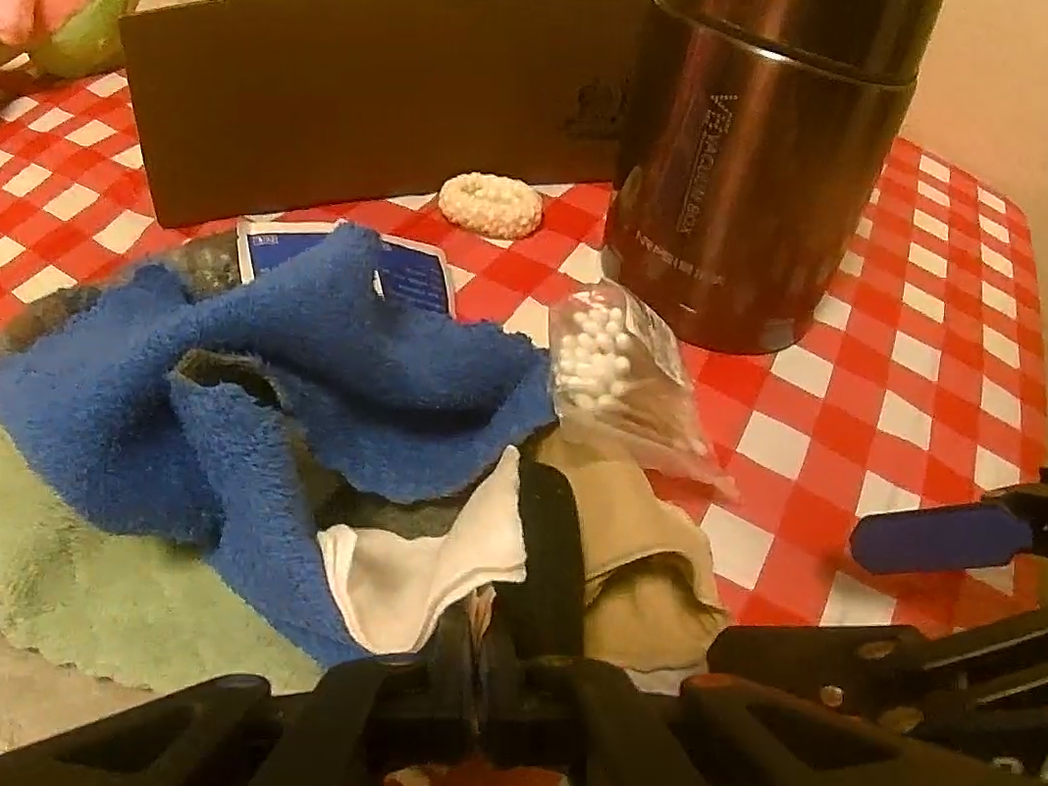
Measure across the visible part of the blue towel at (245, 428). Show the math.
True size ≈ 9.2 cm
Edge pixels: (160, 535), (373, 272)
Size in pixels = sqrt((373 - 160)^2 + (535 - 272)^2) = 338 px
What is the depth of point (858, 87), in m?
0.211
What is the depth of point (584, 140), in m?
0.365
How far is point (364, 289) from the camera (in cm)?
19.5
